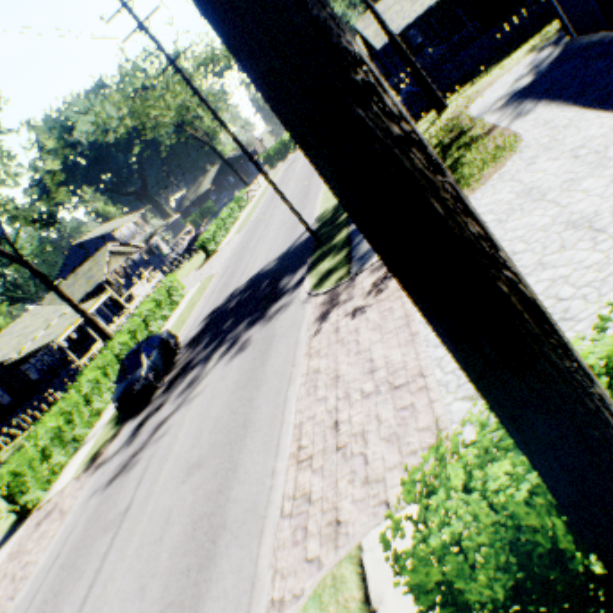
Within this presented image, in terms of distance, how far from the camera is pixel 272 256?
29.8 meters

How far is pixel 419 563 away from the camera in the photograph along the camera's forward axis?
3590 mm

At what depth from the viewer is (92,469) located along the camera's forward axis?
2036 centimetres

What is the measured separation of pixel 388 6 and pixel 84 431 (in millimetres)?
31339

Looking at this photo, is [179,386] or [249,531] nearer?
[249,531]

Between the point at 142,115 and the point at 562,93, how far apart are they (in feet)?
212

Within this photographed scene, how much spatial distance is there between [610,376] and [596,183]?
28.6 ft

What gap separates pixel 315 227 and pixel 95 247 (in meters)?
56.3

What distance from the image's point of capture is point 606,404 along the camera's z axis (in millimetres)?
2815

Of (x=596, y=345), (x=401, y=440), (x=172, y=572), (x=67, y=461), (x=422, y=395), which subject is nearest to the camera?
(x=596, y=345)

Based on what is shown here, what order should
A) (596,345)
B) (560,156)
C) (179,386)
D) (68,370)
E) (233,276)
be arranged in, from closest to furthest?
1. (596,345)
2. (560,156)
3. (179,386)
4. (233,276)
5. (68,370)

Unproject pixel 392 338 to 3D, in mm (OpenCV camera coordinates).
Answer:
(1814, 668, 12055)

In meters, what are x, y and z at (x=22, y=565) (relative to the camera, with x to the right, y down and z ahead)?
(-8.23, 7.49, 16.94)

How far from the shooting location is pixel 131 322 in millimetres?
32968

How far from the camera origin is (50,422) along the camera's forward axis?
78.4 feet

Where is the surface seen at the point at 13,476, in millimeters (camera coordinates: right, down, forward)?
(-10590, 6119, 21053)

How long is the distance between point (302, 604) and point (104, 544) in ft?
27.5

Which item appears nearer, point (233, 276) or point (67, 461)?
point (67, 461)

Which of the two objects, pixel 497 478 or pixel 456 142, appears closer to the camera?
pixel 497 478

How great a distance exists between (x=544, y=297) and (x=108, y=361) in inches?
949

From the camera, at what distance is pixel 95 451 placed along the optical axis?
71.6ft

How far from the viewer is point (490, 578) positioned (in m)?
3.75

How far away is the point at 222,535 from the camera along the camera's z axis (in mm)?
10434
